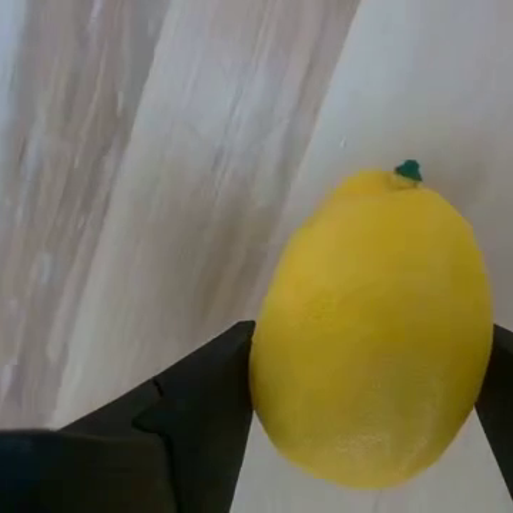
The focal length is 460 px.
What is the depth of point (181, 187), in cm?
12.3
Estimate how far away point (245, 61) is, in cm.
11.5
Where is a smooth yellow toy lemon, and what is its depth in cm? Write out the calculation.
Position in the image: (372, 349)
Edge pixels: (327, 478), (424, 187)
Size in pixels = √((424 - 327)² + (478 - 187)²) = 307 px
Real size ≈ 5.8 cm
Depth = focal length · real size / size in pixels = 460 · 5.8 / 307 = 8.7 cm
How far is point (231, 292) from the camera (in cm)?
12.7
